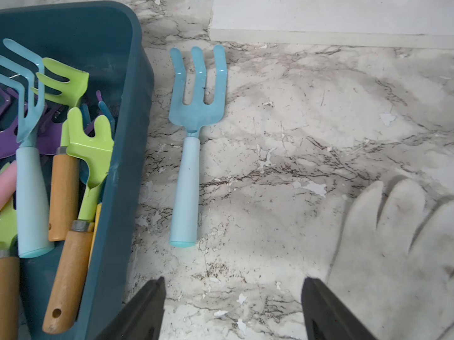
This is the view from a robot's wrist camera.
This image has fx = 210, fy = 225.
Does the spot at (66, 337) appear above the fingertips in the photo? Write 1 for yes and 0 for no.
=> 0
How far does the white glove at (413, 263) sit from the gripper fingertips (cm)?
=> 17.8cm
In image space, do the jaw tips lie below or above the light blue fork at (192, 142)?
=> Below
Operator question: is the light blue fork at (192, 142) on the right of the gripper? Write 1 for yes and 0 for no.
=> 0
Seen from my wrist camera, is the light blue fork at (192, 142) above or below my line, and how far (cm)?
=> Up: 1.7cm
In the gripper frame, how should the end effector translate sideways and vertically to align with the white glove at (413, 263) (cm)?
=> Right: 15.6cm, down: 5.5cm
